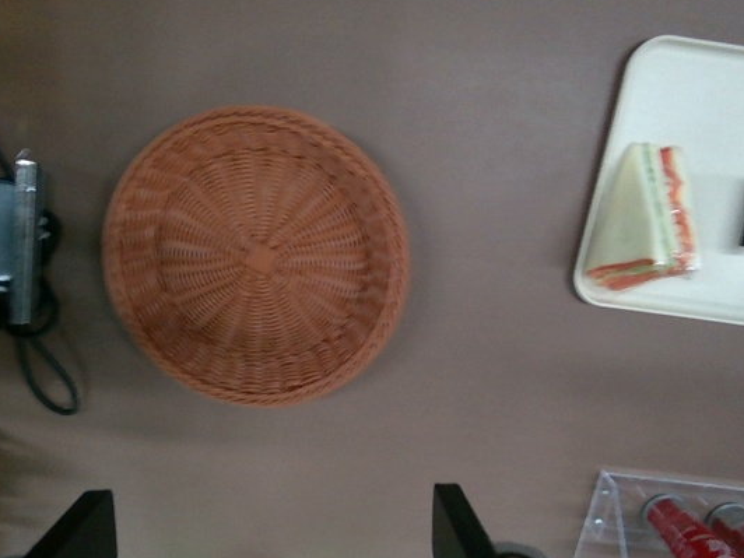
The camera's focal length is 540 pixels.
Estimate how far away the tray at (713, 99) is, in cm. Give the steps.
True span: about 27.0 cm
Edges: (681, 315), (717, 43)
Span in pixels = sqrt((717 - 681)^2 + (315 - 43)^2) = 274 px
Depth = focal length * true span / span in pixels = 540 * 27.0 / 274 = 53.2 cm
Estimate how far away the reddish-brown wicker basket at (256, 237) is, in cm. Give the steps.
True span: about 29.9 cm
Edges: (104, 255), (407, 255)
Span in pixels = 407 - 104 = 303 px
Depth = focal length * true span / span in pixels = 540 * 29.9 / 303 = 53.3 cm
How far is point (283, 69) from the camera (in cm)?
52.9
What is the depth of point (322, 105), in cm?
53.8
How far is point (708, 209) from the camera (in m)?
0.56
